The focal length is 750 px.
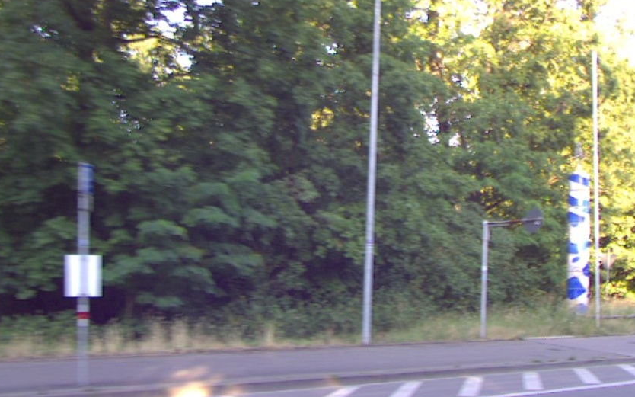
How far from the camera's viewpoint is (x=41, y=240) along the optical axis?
1538 centimetres

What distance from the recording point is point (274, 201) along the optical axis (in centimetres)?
1798

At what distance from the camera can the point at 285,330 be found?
18325 millimetres

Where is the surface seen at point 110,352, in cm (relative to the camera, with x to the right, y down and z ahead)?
(-381, 272, 1355)

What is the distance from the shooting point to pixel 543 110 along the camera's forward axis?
1281 inches

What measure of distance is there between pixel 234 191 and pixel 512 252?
13.4 meters

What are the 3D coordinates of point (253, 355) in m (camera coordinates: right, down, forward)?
(-1.19, 2.81, 13.76)

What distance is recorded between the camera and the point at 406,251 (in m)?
23.4

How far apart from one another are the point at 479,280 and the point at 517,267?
10.2ft

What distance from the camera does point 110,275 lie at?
577 inches

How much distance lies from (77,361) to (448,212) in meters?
14.9

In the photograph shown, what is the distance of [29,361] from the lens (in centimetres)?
1225

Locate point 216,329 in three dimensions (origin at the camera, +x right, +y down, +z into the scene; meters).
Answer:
(-2.31, 2.89, 16.96)

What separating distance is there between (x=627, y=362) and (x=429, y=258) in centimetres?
834

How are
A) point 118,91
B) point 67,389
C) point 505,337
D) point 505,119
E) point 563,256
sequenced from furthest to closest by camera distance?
1. point 505,119
2. point 563,256
3. point 505,337
4. point 118,91
5. point 67,389

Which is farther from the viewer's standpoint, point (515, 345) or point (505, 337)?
point (505, 337)

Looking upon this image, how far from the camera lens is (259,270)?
19.2 metres

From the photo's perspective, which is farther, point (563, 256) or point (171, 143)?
point (563, 256)

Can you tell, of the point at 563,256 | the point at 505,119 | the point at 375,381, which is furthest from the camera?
the point at 505,119

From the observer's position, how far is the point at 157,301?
1834 centimetres

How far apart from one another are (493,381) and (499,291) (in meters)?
13.0

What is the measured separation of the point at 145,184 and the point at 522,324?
10.8 m

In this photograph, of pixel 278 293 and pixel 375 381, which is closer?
pixel 375 381
